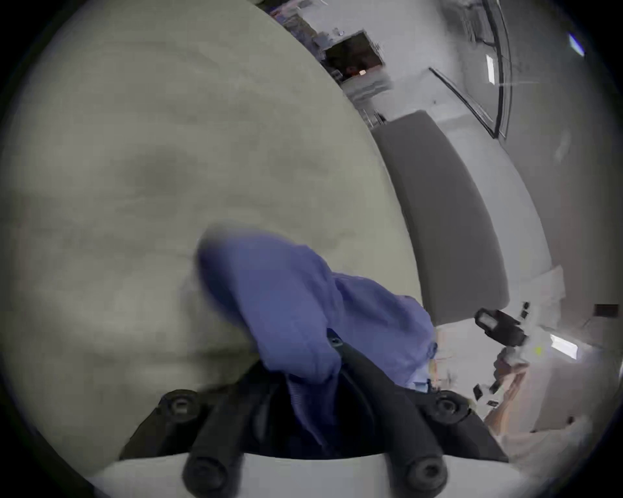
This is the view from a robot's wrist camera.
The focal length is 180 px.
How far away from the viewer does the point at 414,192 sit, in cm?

About 96.9 centimetres from the camera.

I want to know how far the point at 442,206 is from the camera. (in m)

It's roughly 0.849 metres from the lens.

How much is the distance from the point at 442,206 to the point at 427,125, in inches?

Just about 26.0 inches.

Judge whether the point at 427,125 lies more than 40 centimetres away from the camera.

yes

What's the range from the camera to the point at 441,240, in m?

0.831 metres from the camera.

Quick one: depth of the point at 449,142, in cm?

Estimated at 85.2 centimetres.

